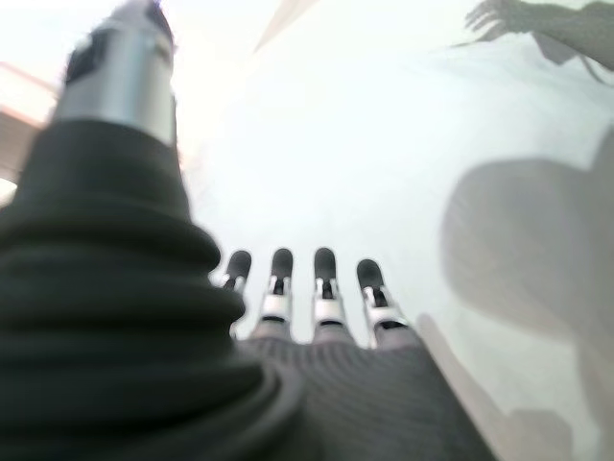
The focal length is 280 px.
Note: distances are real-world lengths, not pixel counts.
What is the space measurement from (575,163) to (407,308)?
0.187 meters

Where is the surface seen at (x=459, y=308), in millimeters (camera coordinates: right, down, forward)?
(166, 70, 269)

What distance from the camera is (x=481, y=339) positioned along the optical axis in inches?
10.16

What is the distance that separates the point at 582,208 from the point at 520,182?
4.7 centimetres

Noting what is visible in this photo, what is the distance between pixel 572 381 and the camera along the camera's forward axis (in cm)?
22.5

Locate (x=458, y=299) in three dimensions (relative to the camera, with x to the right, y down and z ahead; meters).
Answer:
(0.166, 0.062, 0.270)

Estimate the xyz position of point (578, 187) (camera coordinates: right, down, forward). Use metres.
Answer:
(0.237, -0.037, 0.225)

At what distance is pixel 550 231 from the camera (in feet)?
0.763

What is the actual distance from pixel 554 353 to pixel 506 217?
11.8 cm

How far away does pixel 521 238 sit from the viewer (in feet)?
0.800

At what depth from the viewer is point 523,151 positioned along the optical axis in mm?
246

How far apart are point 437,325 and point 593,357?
113mm

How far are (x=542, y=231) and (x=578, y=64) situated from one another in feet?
0.478

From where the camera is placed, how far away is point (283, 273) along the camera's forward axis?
6.12 inches

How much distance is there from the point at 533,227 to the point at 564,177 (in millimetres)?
46

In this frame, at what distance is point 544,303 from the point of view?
233mm

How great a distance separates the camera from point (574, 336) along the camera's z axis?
0.735 ft

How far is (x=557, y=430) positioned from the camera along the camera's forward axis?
0.749ft
